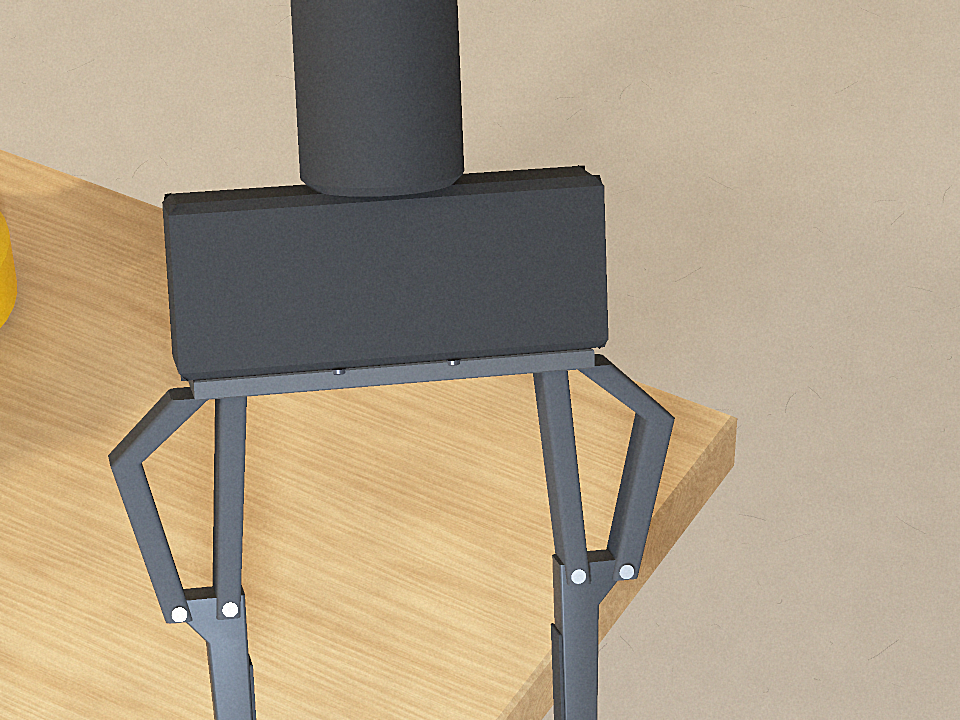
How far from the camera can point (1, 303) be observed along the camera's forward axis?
1.116 m

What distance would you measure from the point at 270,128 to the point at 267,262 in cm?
190.8

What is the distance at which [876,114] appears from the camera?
2.663m

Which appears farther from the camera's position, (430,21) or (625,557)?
(625,557)

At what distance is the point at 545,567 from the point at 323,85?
0.312 m

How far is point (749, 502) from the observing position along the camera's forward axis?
223.4 cm

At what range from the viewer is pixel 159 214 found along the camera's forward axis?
1.187 metres

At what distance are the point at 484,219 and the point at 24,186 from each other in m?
0.479

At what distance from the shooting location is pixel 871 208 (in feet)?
8.348

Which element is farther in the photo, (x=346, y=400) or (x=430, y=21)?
(x=346, y=400)

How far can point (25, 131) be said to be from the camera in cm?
265.6

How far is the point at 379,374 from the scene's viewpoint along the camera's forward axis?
77.9 cm

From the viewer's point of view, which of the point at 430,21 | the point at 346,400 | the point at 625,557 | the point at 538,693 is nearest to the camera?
the point at 430,21

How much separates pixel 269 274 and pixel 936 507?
1.534 meters

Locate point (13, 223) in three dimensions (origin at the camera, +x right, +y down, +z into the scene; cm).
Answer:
(-20.7, -6.1, 118.3)

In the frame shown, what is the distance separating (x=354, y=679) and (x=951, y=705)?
1.171 m

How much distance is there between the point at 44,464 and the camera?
1061mm

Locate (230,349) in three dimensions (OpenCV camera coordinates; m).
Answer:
(-0.072, -0.003, 0.768)

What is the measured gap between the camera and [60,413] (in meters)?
1.084

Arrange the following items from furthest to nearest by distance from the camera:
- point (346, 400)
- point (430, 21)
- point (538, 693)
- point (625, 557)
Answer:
point (346, 400), point (538, 693), point (625, 557), point (430, 21)

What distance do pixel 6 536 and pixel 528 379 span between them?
0.730 ft

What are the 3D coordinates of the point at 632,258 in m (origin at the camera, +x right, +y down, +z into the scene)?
(0.142, -0.095, 2.489)
